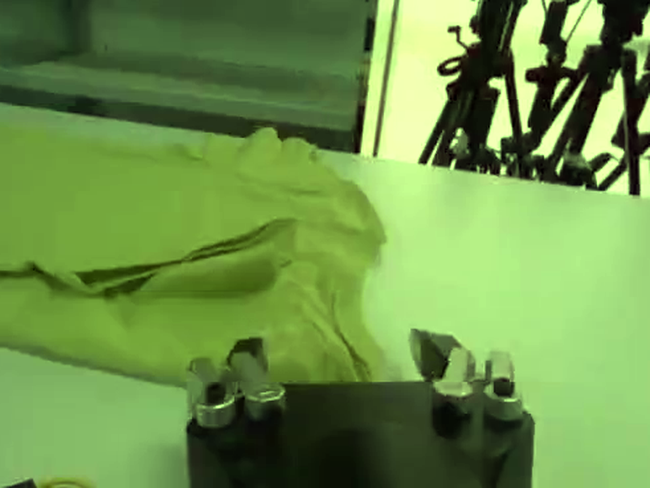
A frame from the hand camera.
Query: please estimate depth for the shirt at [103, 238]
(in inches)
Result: 13.0 inches
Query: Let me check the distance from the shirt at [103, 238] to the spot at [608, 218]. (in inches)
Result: 18.3 inches
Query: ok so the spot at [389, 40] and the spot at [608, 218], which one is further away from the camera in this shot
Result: the spot at [389, 40]
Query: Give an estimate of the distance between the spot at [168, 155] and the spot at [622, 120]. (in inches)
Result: 41.8 inches
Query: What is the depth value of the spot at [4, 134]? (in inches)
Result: 19.9 inches
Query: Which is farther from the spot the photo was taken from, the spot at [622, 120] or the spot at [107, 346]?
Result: the spot at [622, 120]
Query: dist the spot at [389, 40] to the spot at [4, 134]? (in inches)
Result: 38.0 inches
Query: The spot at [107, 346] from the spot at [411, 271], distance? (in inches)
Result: 8.0 inches
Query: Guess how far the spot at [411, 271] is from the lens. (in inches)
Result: 12.7 inches
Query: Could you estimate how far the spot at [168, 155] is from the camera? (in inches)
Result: 19.0 inches
